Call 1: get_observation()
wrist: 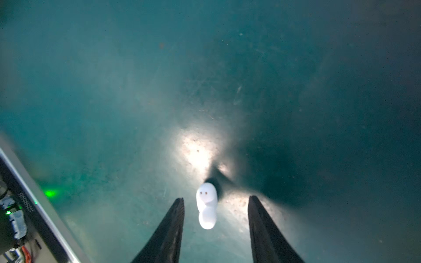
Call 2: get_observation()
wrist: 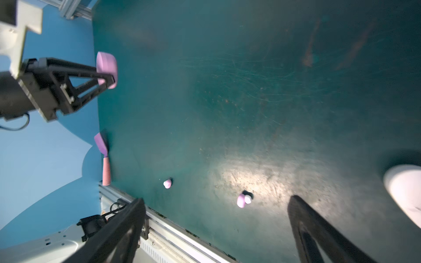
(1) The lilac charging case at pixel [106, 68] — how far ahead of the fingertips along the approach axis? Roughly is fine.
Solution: 21 cm
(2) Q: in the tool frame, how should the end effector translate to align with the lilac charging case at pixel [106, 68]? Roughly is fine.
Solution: Left by 18 cm; up by 5 cm
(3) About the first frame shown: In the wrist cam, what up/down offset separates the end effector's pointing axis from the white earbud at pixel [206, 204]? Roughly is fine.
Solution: Down by 1 cm
